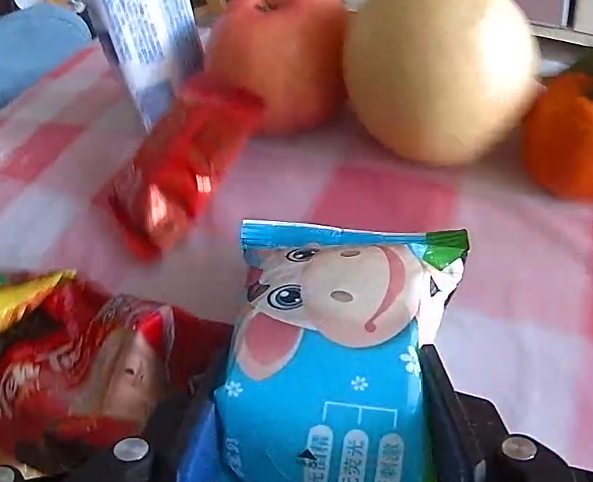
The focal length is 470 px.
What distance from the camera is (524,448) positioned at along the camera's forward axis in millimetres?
70

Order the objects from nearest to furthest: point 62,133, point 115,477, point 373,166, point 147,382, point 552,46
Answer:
point 115,477 < point 147,382 < point 373,166 < point 62,133 < point 552,46

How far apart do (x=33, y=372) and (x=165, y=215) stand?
0.272 feet

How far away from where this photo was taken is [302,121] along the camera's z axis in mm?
207

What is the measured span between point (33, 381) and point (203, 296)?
0.228ft

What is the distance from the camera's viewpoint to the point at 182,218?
0.185m

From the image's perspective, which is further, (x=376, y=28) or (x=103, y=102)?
(x=103, y=102)

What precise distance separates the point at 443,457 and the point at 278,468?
3.4 centimetres

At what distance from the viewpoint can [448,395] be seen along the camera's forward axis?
3.56 inches

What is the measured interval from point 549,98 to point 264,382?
14.6 centimetres

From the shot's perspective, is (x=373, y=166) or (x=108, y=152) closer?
(x=373, y=166)

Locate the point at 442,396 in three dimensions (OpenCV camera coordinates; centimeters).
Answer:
(3.0, 3.2, 9.0)

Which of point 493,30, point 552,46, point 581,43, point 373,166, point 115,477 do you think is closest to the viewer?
point 115,477

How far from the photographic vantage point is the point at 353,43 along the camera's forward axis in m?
0.174

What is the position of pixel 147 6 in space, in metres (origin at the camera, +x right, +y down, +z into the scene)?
(-0.071, -0.109, 0.192)

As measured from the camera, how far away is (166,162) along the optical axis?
183 millimetres

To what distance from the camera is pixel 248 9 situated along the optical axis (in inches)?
7.44

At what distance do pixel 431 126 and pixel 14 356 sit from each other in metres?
0.165

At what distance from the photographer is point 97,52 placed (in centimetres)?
37.0

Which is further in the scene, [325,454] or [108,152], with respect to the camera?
[108,152]

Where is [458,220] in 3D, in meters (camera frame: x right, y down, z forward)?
(0.062, -0.008, 0.171)

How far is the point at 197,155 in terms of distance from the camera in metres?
0.181
